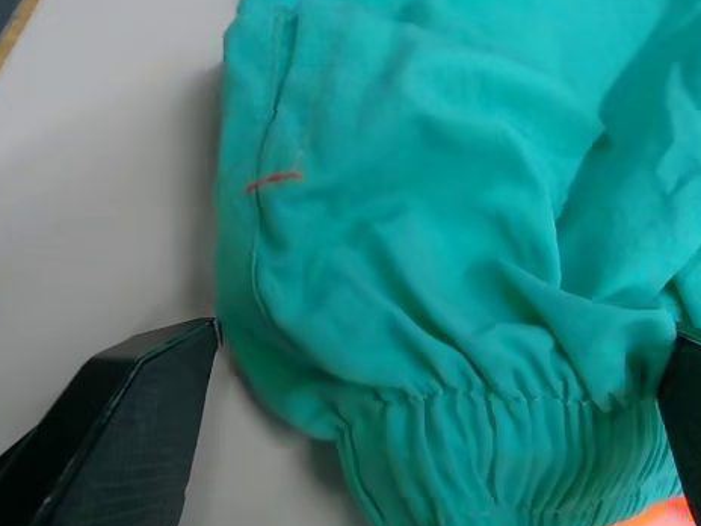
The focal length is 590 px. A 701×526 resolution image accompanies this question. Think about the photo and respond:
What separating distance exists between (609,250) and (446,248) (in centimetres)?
3.1

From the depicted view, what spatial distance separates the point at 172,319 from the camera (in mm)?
114

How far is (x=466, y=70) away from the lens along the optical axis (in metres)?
0.108

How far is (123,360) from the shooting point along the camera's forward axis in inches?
3.04

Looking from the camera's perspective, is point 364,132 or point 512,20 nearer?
point 364,132

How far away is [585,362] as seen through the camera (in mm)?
86

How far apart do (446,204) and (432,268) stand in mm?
12

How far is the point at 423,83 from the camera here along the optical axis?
4.05 inches

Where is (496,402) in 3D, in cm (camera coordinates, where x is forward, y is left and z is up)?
(8.4, -2.1, -2.0)

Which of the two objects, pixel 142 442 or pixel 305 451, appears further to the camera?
pixel 305 451

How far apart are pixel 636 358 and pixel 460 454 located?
3.1 cm

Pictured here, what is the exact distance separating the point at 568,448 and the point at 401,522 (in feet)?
0.090

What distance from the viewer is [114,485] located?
0.067 metres

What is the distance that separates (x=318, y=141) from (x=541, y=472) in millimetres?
63

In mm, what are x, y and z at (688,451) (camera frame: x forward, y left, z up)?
(81, -48, -27)

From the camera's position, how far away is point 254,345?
9.6 centimetres

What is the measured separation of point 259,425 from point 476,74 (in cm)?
7.6

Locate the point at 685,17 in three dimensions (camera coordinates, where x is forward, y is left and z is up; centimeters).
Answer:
(14.0, -8.2, 6.0)

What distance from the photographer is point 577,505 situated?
8.9 cm

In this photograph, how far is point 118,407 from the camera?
69 millimetres

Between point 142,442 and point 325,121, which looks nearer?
point 142,442
